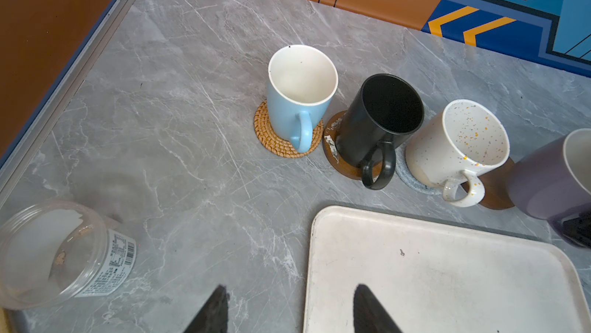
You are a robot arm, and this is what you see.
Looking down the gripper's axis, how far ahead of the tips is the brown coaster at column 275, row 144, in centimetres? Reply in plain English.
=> To be level with the brown coaster at column 275, row 144, the gripper must still advance 27.1 centimetres.
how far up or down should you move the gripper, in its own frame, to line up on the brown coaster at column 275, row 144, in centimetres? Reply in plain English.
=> The TCP, moving up or down in the gripper frame to center on the brown coaster at column 275, row 144, needs to go 5.9 centimetres down.
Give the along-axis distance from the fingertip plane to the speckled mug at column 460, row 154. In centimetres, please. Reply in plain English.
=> Measured along the approach axis, the fingertips are short of the speckled mug at column 460, row 154 by 19.5 centimetres.
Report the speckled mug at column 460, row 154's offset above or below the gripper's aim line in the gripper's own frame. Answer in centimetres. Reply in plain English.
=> The gripper's vertical error to the speckled mug at column 460, row 154, expressed in its own frame, is 3.7 centimetres down.
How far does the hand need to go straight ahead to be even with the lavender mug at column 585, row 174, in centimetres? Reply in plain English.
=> In the pointing direction, the distance still to close between the jaws and the lavender mug at column 585, row 174 is 21.2 centimetres.
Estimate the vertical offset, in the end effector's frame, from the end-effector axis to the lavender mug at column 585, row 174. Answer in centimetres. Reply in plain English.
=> The up/down move of the end effector in its own frame that lines it up with the lavender mug at column 585, row 174 is 7.3 centimetres down.
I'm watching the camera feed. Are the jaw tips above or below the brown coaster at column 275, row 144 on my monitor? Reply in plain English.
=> In the image, the jaw tips are below the brown coaster at column 275, row 144.
